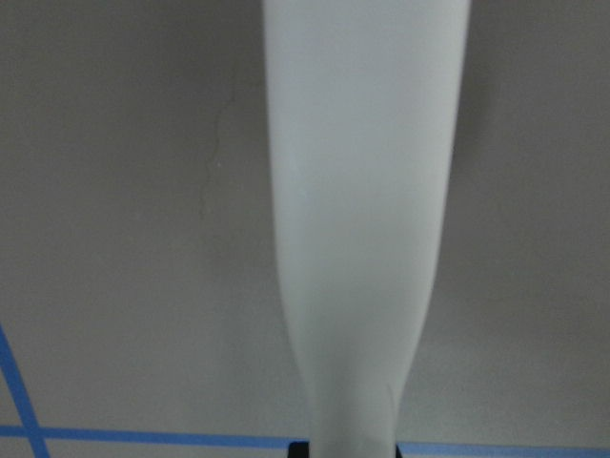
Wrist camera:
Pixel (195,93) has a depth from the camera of 0.18 m.
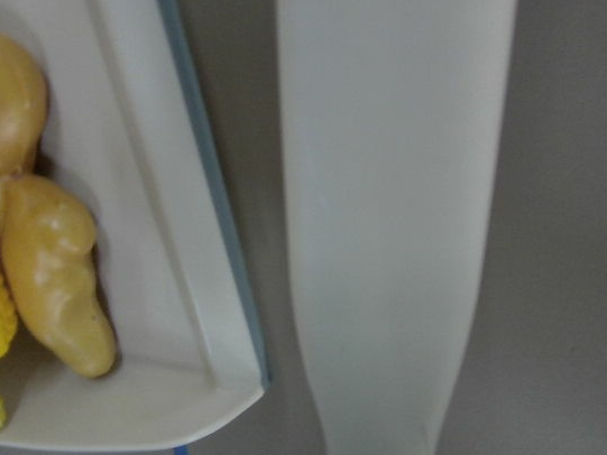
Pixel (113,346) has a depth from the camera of 0.29 m.
